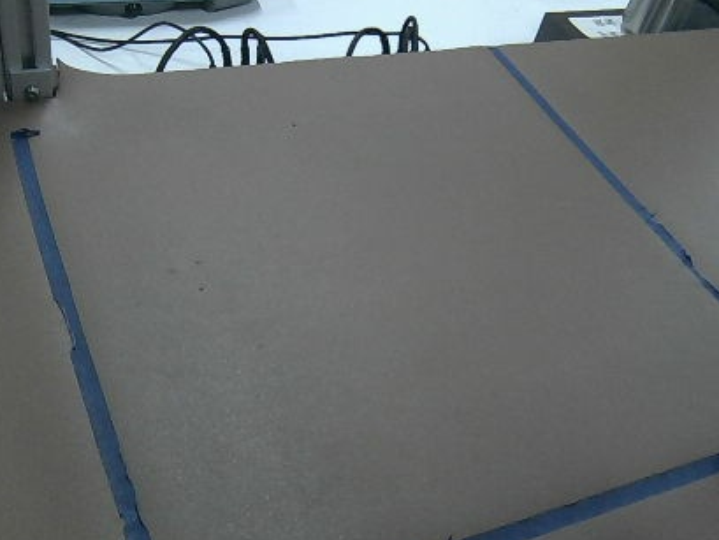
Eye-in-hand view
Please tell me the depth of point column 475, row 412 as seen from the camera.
43.3 centimeters
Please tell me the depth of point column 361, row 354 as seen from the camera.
44.5 centimeters
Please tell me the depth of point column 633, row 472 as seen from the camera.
42.8 centimeters
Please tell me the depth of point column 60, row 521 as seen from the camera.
34.0 centimeters
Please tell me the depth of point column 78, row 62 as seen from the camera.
74.9 centimeters
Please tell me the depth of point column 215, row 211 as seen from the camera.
50.1 centimeters
